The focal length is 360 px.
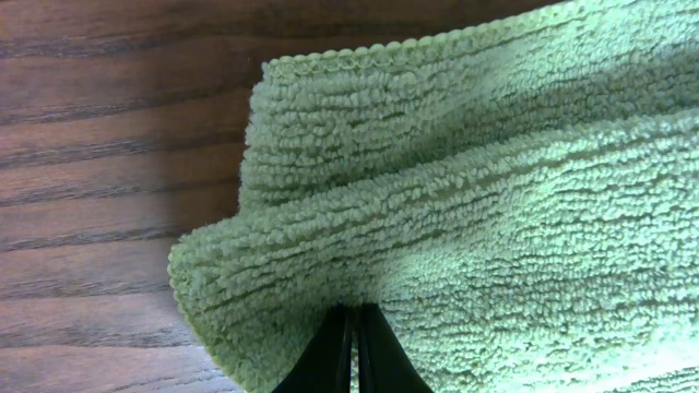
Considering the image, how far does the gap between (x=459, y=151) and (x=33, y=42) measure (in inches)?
3.62

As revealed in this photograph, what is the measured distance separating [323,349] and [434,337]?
0.125 feet

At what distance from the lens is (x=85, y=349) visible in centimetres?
9.3

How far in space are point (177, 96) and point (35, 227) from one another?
4.7 cm

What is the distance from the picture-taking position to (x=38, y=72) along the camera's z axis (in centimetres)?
7.3

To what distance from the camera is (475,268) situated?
0.087 meters

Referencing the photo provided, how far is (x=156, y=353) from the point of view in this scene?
9.6 centimetres

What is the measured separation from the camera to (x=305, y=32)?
76mm

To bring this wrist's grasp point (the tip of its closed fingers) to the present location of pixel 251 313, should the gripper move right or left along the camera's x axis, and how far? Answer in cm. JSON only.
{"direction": "left", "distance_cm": 2.3}

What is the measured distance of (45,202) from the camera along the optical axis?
8.1 centimetres

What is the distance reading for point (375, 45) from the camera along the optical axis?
0.237 ft

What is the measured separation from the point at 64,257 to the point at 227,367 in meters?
0.048

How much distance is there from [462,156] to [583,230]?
0.036m

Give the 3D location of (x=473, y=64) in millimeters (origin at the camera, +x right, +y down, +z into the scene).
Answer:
(26, -28, 75)

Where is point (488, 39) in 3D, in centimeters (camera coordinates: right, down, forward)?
(2.8, -3.3, 7.4)

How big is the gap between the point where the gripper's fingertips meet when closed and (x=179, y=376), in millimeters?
50

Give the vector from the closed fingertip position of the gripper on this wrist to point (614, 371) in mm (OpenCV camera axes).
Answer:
(75, 15, 3)

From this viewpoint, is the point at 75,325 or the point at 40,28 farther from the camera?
the point at 75,325

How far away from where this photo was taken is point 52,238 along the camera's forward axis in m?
0.083

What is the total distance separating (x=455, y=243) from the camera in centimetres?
8.4

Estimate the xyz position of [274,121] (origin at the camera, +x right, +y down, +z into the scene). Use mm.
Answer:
(-16, -16, 75)

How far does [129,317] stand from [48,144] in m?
0.046
